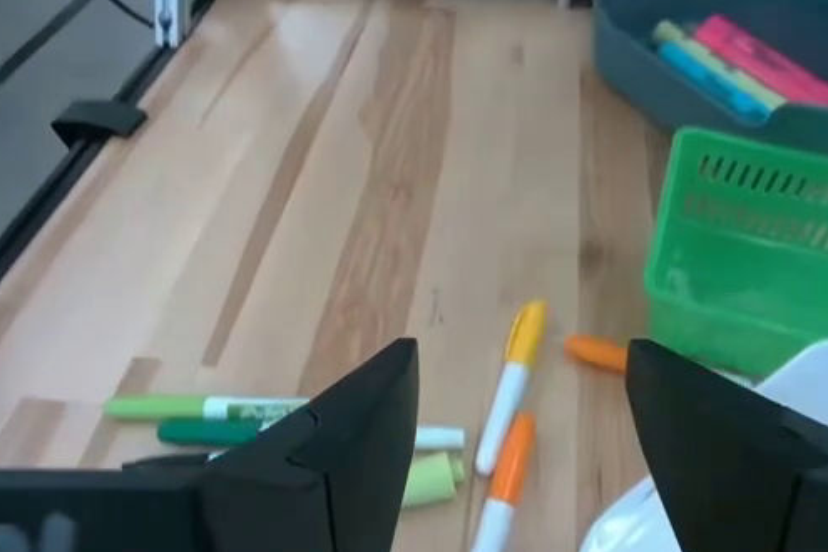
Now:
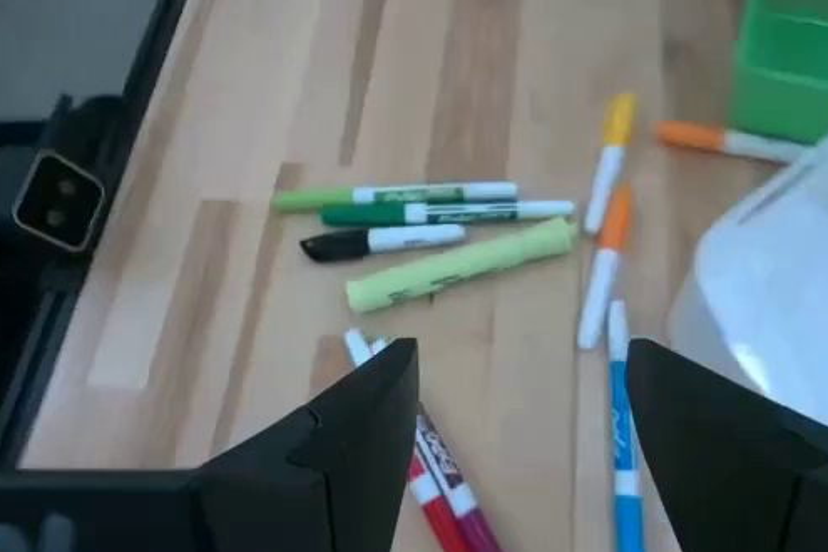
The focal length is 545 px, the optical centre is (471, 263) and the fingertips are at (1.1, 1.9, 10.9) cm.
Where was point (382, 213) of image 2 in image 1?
[233, 432]
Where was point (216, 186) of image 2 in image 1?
[45, 385]
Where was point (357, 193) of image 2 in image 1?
[209, 404]
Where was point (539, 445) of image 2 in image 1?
out of view
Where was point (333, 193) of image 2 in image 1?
[184, 401]
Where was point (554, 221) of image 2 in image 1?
[435, 459]
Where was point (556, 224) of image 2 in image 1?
[437, 464]
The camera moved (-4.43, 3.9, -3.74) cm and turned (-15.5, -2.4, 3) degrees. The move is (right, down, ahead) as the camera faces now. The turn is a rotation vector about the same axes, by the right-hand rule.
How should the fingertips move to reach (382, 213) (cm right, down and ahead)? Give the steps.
In image 1: (233, 432)
Lens distortion: small
With the camera's turn undone = (233, 432) rotated by (15.5, 2.4, -3) degrees = (275, 289)
Parallax in x = 275 − 382 = -107 px
Pixels from centre = 275 − 471 = -196 px
Depth = (focal length × move right − pixels from centre × move ahead) ÷ parallax = (545 × (-4.43) − (-196) × (-3.74)) ÷ (-107) = (-2414.35 − 733.04) ÷ (-107) = -3147.39 ÷ (-107) = 29.4 cm
Right of the camera = (x − centre x) × depth ÷ focal length = (382 − 471) × 29.4 ÷ 545 = -4.8 cm
Down from the camera = (y − centre y) × depth ÷ focal length = (213 − 263) × 29.4 ÷ 545 = -2.7 cm
From the fingertips = (right, down, depth) − fingertips = (-4.8, -2.7, 29.4) − (1.1, 1.9, 10.9) = (-5.9, -4.6, 18.5) cm
Between the fingers? no
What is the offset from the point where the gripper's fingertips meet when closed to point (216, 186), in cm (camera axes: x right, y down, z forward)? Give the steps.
In image 1: (45, 385)
Lens distortion: small
With the camera's turn undone = (45, 385) rotated by (15.5, 2.4, -3) degrees = (94, 254)
Parallax in x = 94 − 216 = -122 px
Pixels from centre = 94 − 471 = -377 px
Depth = (focal length × move right − pixels from centre × move ahead) ÷ parallax = (545 × (-4.43) − (-377) × (-3.74)) ÷ (-122) = (-2414.35 − 1409.98) ÷ (-122) = -3824.33 ÷ (-122) = 31.3 cm
Right of the camera ≈ -14.8 cm
Down from the camera ≈ -4.5 cm
From the fingertips = (right, down, depth) − fingertips = (-14.8, -4.5, 31.3) − (1.1, 1.9, 10.9) = (-15.9, -6.4, 20.4) cm
Between the fingers? no
